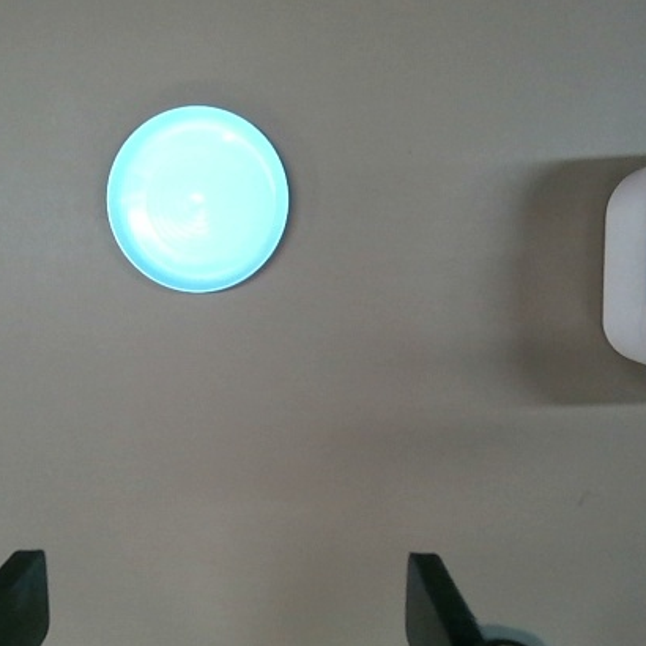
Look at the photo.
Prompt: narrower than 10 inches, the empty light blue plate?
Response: Yes.

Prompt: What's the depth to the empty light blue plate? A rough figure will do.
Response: About 25 inches.

